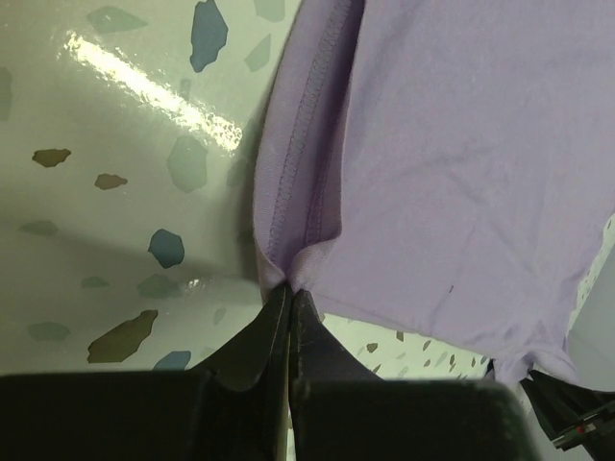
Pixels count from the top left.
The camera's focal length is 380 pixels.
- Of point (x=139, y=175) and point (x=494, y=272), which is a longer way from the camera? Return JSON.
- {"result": "point (x=494, y=272)"}
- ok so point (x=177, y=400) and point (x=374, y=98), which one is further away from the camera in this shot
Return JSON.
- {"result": "point (x=374, y=98)"}
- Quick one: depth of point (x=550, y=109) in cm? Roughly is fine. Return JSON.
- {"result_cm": 32}
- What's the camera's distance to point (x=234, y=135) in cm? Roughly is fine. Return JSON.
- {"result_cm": 14}
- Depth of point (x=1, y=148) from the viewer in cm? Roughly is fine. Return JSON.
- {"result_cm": 10}
